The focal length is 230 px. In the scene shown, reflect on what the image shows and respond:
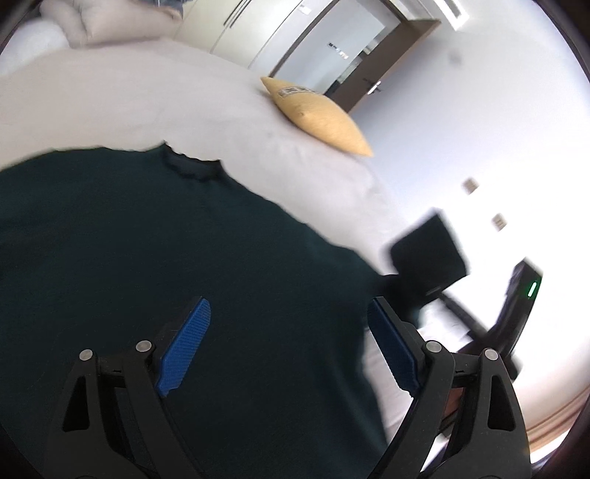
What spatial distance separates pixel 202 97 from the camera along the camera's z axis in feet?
1.862

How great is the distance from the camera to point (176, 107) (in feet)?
1.481

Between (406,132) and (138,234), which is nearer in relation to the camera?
(138,234)

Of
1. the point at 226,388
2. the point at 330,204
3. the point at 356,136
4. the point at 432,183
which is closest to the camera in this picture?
the point at 226,388

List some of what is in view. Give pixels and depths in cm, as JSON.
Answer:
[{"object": "dark green garment", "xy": [166, 240], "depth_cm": 23.6}, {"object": "yellow pillow", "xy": [321, 118], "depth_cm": 78.6}]

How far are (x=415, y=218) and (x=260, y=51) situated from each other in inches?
87.60

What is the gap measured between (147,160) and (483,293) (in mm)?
1999

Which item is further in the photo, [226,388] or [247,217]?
[247,217]

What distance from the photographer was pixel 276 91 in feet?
2.489

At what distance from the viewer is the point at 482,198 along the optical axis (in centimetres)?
131.2

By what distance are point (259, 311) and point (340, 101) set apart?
2878mm

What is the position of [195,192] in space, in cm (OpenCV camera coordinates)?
(-13.8, -7.2, 31.5)

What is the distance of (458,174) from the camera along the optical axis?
1468mm

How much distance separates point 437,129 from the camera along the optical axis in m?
1.608

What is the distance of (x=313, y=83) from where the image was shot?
122.12 inches

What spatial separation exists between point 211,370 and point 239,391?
0.119ft

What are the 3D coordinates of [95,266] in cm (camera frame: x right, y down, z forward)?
(-19.0, 2.4, 16.6)

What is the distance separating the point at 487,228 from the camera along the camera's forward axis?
128.1 centimetres
